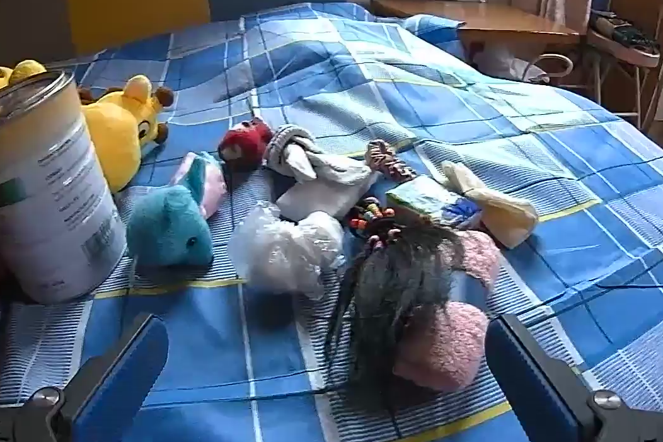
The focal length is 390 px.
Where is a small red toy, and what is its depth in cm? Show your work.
Location: (241, 149)
Edge pixels: (231, 128), (262, 159)
Size in the image = sqrt((262 - 231)**2 + (159 - 128)**2) = 44 px
Physical size ~ 4.7 cm
Depth = focal length * physical size / size in the image = 390 * 4.7 / 44 = 41.7 cm
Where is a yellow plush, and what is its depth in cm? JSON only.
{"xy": [121, 123], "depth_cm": 35.0}
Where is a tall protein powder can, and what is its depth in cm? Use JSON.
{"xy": [20, 151], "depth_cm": 19.8}
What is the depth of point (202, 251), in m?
0.294
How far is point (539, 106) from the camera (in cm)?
53.2
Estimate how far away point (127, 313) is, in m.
0.261
